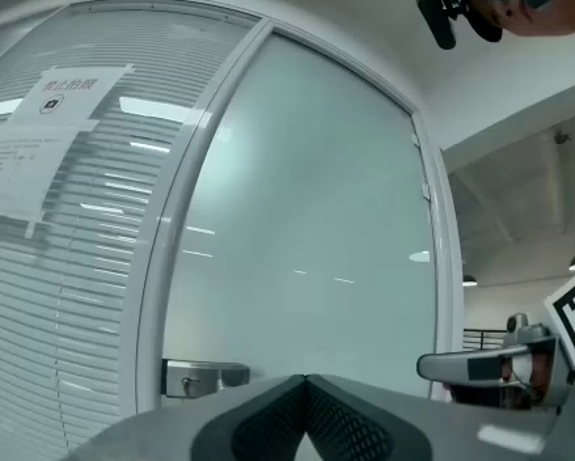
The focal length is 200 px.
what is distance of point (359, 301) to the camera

485 mm

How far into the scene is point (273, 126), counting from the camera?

552 mm

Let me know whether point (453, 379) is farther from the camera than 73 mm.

yes

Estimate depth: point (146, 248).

304 mm

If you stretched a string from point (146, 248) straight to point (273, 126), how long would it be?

452 mm

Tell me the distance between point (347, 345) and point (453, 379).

363 mm

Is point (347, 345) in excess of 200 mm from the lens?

yes

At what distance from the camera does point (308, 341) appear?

402 mm

